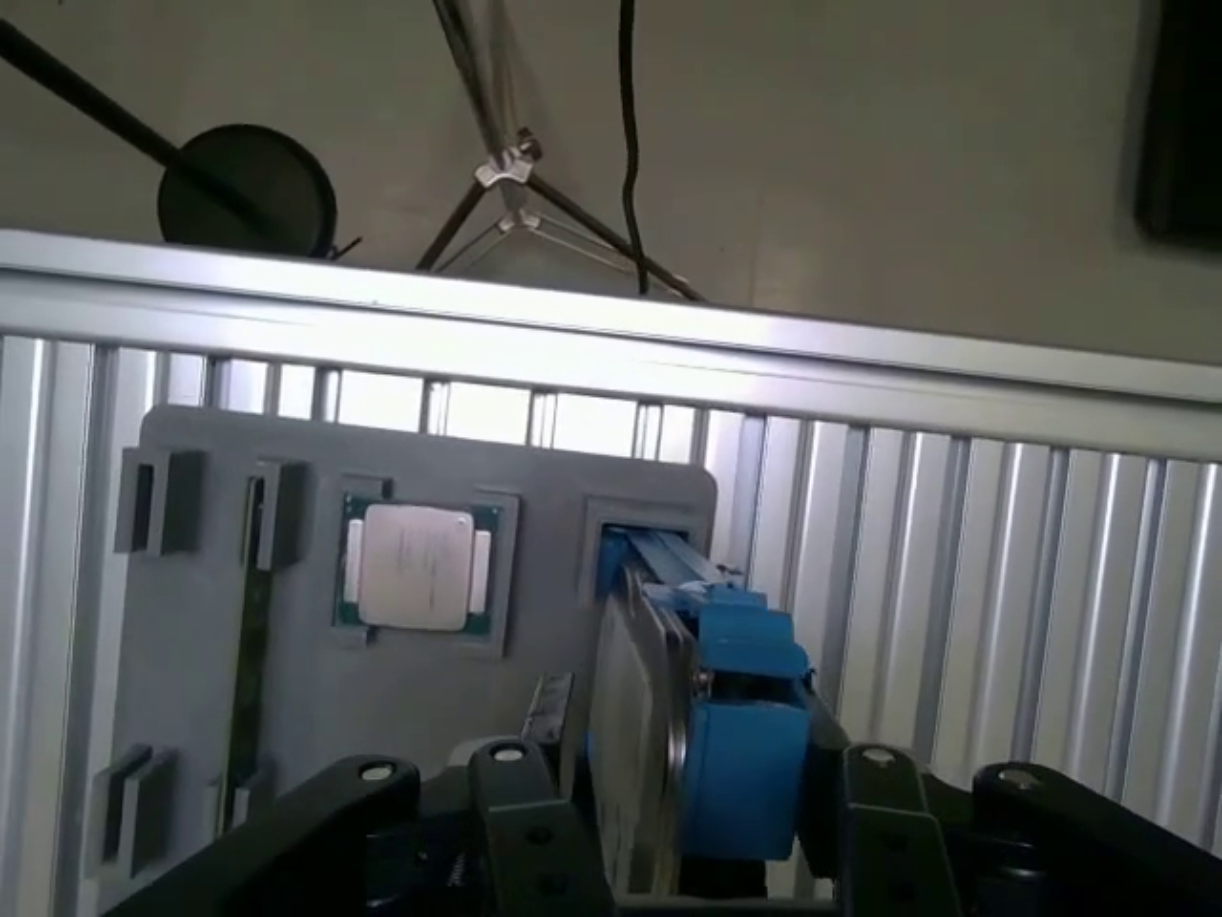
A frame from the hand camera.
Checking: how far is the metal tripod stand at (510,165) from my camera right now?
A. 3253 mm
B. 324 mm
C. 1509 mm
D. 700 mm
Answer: D.
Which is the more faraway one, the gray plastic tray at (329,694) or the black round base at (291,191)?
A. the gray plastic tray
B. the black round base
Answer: B.
